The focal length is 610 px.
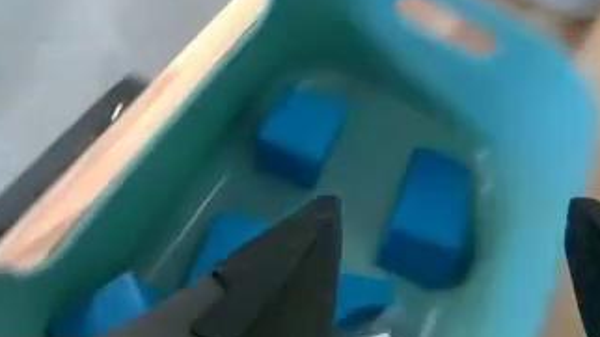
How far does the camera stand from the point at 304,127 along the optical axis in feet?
0.830

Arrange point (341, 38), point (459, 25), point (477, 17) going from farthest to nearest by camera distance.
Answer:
point (341, 38)
point (459, 25)
point (477, 17)

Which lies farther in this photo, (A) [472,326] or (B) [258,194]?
(B) [258,194]

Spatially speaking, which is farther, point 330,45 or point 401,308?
point 330,45

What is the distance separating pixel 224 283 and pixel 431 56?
0.212m

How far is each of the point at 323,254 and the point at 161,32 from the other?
1.321 metres

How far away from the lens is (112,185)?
0.711 feet

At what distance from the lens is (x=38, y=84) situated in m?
1.263

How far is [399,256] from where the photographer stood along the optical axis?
9.91 inches

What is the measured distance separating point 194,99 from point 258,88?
44 mm

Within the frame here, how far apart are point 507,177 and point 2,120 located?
115.6 centimetres

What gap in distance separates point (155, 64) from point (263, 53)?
109.3 centimetres

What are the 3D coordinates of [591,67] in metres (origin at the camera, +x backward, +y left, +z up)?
(-0.322, -0.167, 0.057)

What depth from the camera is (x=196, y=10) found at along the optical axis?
137.3 cm

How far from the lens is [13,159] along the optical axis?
3.941 feet

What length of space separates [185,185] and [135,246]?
0.030 meters

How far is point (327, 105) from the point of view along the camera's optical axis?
0.259 meters

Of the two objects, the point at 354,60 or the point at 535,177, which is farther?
the point at 354,60

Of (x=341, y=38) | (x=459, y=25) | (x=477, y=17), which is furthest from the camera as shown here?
(x=341, y=38)

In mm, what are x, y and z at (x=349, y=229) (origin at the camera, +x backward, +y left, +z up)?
(-262, -22, -26)

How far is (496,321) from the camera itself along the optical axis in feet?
0.735

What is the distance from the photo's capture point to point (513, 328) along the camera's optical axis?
19.7cm

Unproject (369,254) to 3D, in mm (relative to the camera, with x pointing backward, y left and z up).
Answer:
(-259, -30, -36)
